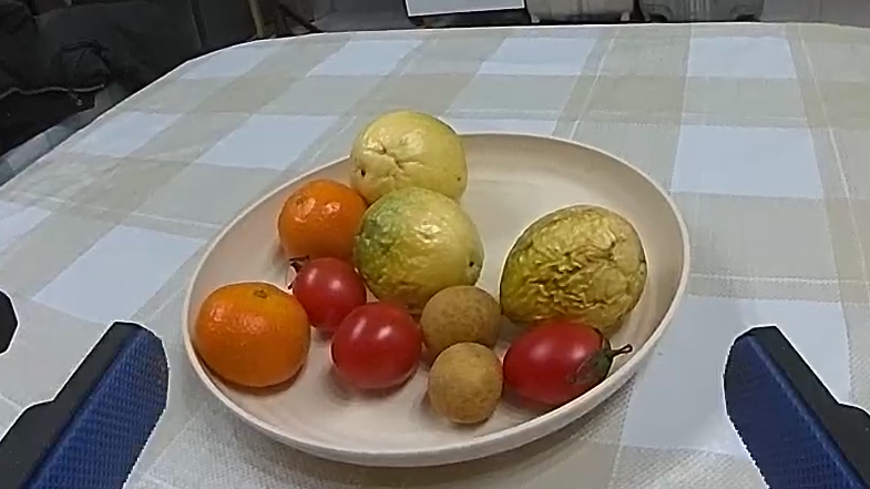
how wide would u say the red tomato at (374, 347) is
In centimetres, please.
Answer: 3.1 cm
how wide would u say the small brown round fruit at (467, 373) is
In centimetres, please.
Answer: 2.2 cm
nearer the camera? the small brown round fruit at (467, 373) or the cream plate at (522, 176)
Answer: The small brown round fruit
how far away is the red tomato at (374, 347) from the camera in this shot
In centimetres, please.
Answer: 21.5 cm
